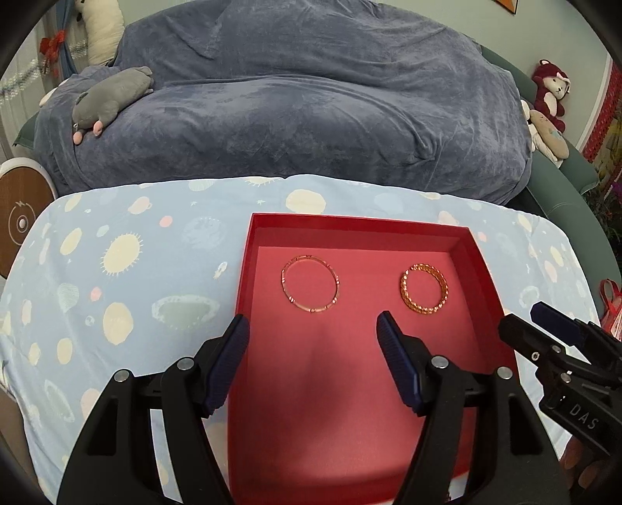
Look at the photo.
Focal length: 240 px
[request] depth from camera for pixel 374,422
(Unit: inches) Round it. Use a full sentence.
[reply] From the lens, pixel 374,422 is about 6in away.
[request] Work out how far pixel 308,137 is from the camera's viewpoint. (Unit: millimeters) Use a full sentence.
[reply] The estimated depth of pixel 308,137 from the camera is 646mm.
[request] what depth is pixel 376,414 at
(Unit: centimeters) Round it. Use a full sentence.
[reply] The range from the camera to pixel 376,414 is 16cm.
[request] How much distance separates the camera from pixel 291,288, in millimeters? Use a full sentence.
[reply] The depth of pixel 291,288 is 225mm.
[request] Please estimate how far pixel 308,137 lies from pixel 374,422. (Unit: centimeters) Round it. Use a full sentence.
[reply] The distance separating pixel 308,137 and pixel 374,422 is roughly 69cm.
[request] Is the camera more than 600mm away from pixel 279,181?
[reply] Nope.
